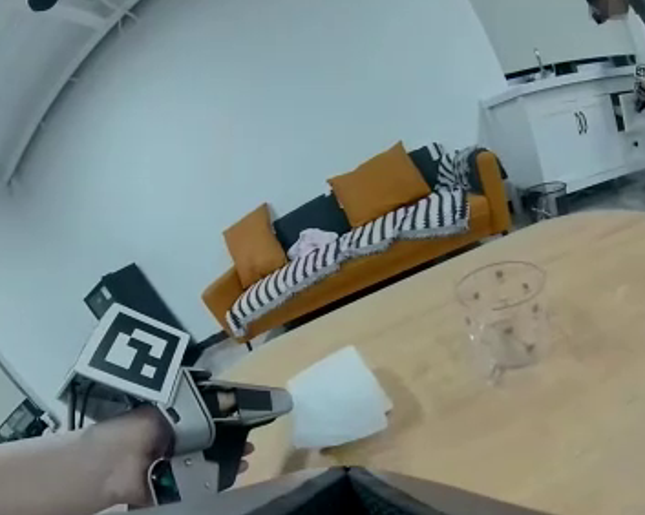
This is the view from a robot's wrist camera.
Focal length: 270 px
> How far apart are the white box at [337, 397] and the spot at [547, 167] in real space, point to point?
168.4 centimetres
> The spot at [285, 218] is how far from the camera?
197.2 centimetres
> What's the range from the camera to the white box at [337, 397]?
26.2 centimetres
